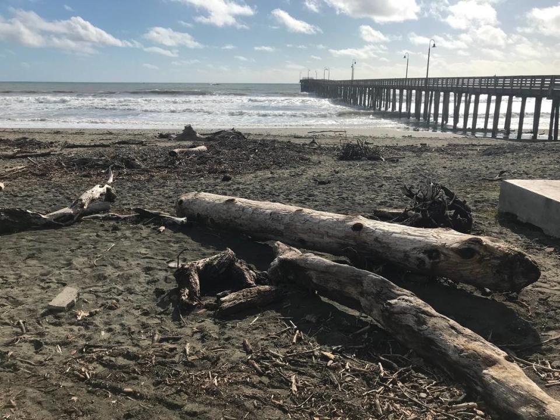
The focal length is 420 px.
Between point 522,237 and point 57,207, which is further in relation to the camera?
point 57,207

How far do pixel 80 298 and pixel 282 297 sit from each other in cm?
192

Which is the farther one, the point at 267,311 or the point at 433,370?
the point at 267,311

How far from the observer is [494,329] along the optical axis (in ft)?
11.5

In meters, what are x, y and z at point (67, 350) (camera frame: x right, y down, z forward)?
(-1.60, 1.06, 3.15)

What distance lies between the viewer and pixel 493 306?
12.7ft

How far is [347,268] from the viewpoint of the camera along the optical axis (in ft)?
12.3

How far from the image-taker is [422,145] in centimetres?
1712

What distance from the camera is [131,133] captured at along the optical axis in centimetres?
2053

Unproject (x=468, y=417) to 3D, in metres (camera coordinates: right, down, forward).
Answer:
(1.10, 1.21, 2.44)

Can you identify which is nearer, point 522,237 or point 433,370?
point 433,370

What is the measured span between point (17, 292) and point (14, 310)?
1.33 feet

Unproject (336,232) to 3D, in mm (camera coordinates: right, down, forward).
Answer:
(637, 252, 4695)

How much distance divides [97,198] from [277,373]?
554cm

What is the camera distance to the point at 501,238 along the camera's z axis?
5.67 m

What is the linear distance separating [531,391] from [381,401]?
86 centimetres

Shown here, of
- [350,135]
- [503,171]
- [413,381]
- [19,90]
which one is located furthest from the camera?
[19,90]

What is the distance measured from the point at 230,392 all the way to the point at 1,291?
2.78 m

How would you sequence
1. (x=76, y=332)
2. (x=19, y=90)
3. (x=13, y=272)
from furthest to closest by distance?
(x=19, y=90) > (x=13, y=272) > (x=76, y=332)

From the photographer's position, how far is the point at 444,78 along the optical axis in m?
35.7

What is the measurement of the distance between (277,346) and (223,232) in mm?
3029

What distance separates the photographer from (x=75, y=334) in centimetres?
337

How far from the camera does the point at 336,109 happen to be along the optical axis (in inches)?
1869
